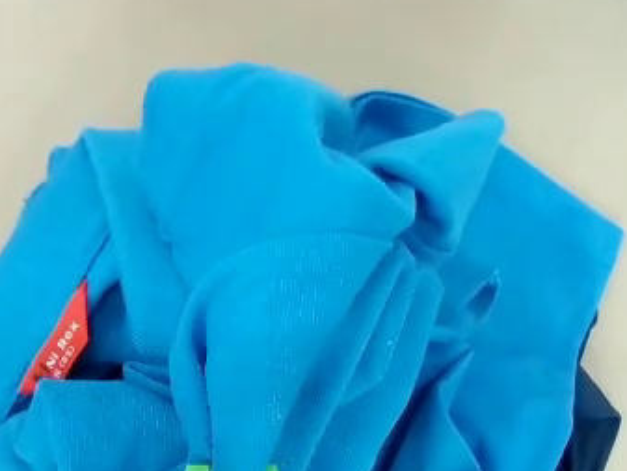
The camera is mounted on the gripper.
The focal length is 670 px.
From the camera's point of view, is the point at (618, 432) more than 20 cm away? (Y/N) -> Y.
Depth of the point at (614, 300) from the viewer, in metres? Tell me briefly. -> The camera sees the point at (614, 300) at a depth of 0.364 m.
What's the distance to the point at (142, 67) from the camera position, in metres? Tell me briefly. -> The depth of the point at (142, 67) is 0.347 m.
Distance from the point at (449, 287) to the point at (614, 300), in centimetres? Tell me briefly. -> Straight-line distance, the point at (614, 300) to the point at (449, 287): 13.8 cm.
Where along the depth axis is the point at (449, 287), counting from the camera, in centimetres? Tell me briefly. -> The depth of the point at (449, 287) is 29.0 cm.
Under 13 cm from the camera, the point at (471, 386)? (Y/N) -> N.
